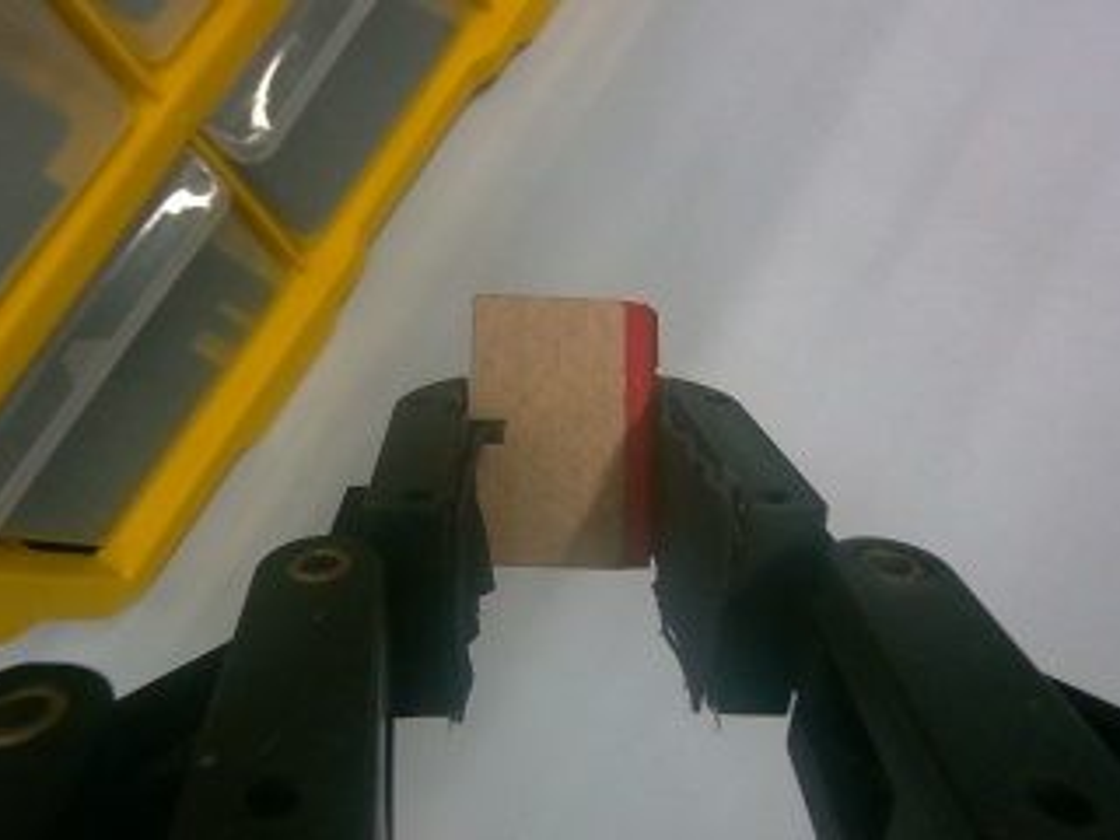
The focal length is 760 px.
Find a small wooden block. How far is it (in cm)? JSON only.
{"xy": [565, 351], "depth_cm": 8.9}
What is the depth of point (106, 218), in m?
0.176
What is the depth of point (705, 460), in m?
0.077
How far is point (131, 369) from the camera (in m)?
0.218
